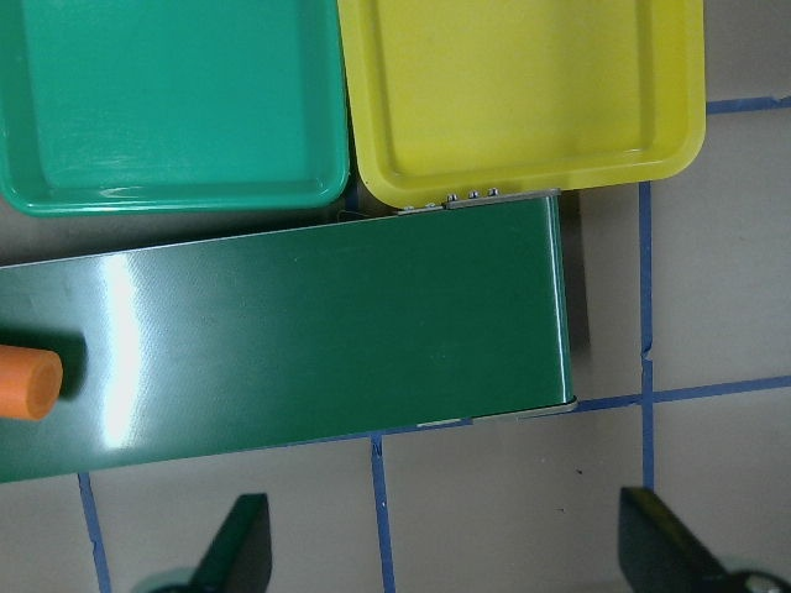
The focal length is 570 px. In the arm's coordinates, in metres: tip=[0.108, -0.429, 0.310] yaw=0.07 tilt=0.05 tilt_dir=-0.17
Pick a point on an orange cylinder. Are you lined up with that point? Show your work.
Orange cylinder: pixel (31, 373)
Spot straight below the gripper: (400, 343)
Gap right in the picture ≈ -0.235 m
Gap up in the picture ≈ -0.007 m
Picture right, in the arm's axes = (cos(yaw), sin(yaw)) = (cos(0.07), sin(0.07)) = (0.998, 0.070)
Picture up, in the arm's axes = (-sin(yaw), cos(yaw)) = (-0.070, 0.998)
Move = gap right × picture right + gap up × picture up = -0.235 × (0.998, 0.070) + (-0.007) × (-0.070, 0.998) = (-0.234, -0.023) m
New position = tip + move = (0.108, -0.429) + (-0.234, -0.023) = (-0.126, -0.452) m
Distance to move = √((-0.234)² + (-0.023)²) = 0.235 m
Lined up (within 0.02 m)? 0.235 ≥ 0.02, so no
